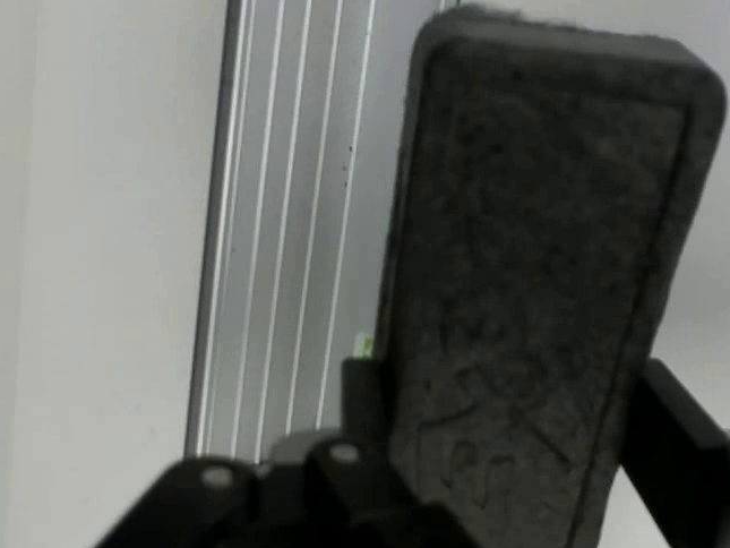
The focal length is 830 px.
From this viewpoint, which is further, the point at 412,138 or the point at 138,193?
the point at 138,193

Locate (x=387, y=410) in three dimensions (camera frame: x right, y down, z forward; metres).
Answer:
(0.004, 0.028, 0.166)

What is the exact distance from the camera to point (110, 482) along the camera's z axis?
0.432m

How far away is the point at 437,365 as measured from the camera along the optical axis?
162 mm

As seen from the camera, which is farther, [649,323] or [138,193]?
[138,193]

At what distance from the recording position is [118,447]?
0.425 metres

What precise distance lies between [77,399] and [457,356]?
342 mm

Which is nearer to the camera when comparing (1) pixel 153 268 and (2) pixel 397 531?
(2) pixel 397 531

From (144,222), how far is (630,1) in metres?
0.236

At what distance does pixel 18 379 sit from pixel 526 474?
0.402 metres

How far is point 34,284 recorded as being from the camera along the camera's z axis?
0.470 metres

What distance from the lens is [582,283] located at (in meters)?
0.155

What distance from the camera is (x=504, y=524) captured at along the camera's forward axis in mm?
174

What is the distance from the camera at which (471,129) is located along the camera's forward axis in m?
0.146

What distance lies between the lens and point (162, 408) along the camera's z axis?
39.7 centimetres

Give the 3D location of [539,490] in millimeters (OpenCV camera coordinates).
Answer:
(36, 45, 170)

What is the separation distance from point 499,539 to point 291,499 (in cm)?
7.3
